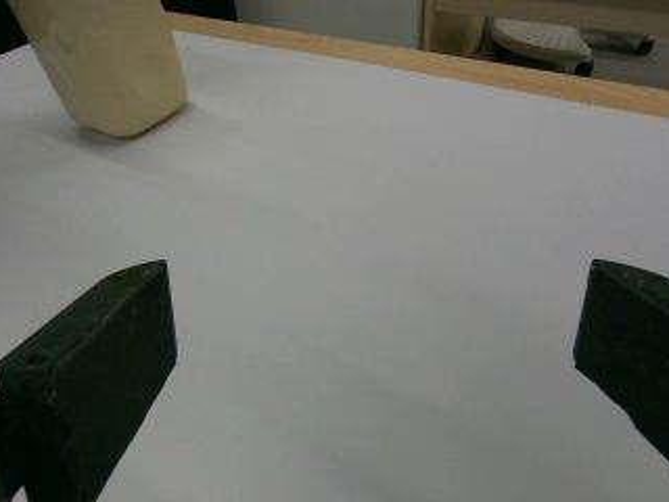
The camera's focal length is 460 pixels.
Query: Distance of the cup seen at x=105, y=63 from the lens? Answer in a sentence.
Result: Measured from the camera, the cup seen at x=105, y=63 is 31.3cm away.
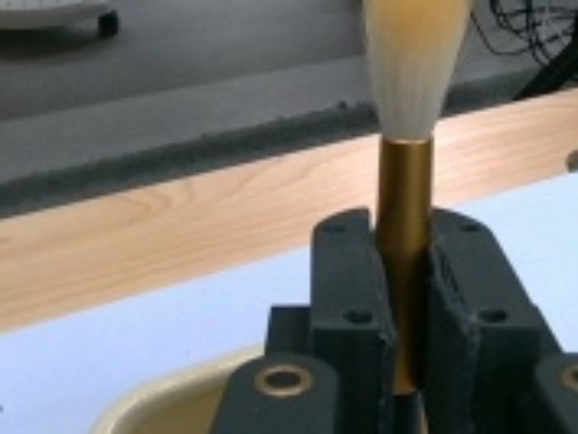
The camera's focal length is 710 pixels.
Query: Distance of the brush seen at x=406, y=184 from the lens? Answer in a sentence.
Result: Measured from the camera, the brush seen at x=406, y=184 is 9.5cm away.
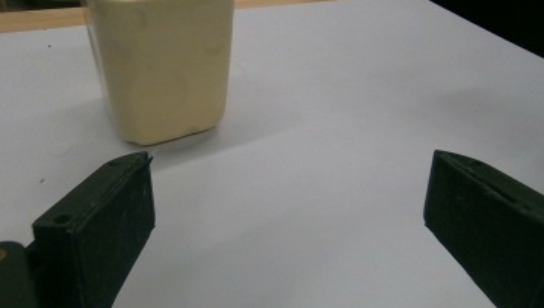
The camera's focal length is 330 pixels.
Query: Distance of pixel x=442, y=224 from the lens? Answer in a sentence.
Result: Measured from the camera, pixel x=442, y=224 is 9.0cm away.
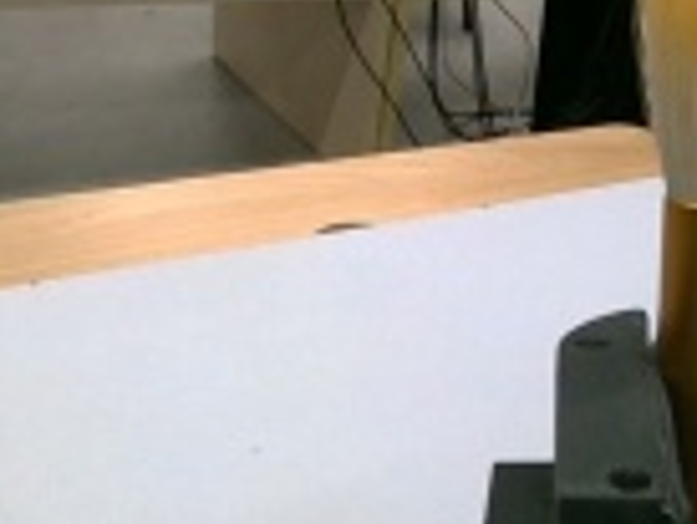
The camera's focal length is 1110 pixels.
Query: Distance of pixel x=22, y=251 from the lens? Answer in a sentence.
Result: Measured from the camera, pixel x=22, y=251 is 48.1cm away.
